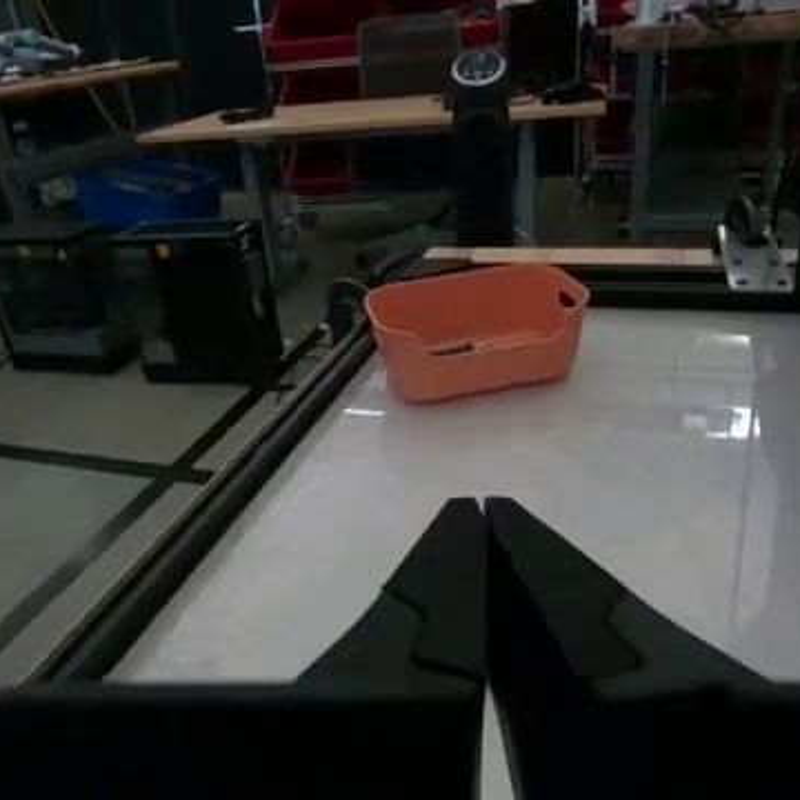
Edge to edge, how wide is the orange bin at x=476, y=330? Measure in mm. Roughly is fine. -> Roughly 144 mm.
